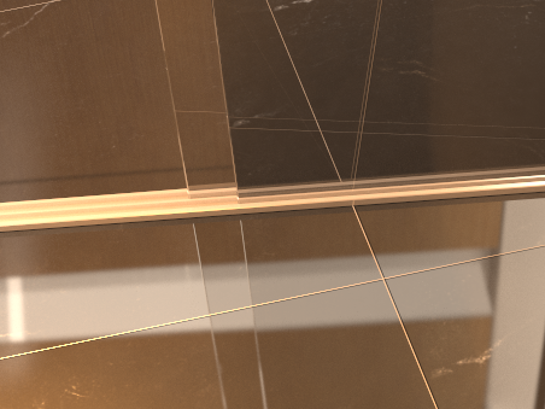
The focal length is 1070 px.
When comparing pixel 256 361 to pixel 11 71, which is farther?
pixel 11 71

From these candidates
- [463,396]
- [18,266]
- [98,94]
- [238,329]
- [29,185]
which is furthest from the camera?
[98,94]

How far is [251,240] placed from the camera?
2.32 metres

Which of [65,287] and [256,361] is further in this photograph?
[65,287]

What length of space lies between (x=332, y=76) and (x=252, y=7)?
230 millimetres

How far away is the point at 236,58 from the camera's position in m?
2.12

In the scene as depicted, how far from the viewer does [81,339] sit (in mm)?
2153

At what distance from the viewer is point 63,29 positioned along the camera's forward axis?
3.00m

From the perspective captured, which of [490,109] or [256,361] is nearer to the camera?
[256,361]

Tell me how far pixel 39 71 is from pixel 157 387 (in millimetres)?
1152

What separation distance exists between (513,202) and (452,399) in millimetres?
550

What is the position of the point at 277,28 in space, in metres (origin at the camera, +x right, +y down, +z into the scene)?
(0.01, -0.34, 2.07)

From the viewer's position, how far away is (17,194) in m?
2.49

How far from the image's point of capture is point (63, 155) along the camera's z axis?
102 inches

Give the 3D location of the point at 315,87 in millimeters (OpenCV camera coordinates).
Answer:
(86, -237, 2173)

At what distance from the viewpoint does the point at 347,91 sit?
2.18 metres

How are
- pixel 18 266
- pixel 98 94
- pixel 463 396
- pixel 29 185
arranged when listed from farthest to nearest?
1. pixel 98 94
2. pixel 29 185
3. pixel 18 266
4. pixel 463 396

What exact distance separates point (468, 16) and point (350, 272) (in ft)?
1.86

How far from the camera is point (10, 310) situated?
87.6 inches

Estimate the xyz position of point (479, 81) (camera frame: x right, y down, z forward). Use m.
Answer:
(0.41, -0.25, 2.18)

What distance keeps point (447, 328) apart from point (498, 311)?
108mm

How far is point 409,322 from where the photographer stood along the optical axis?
6.98ft

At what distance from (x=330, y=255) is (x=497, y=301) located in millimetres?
353
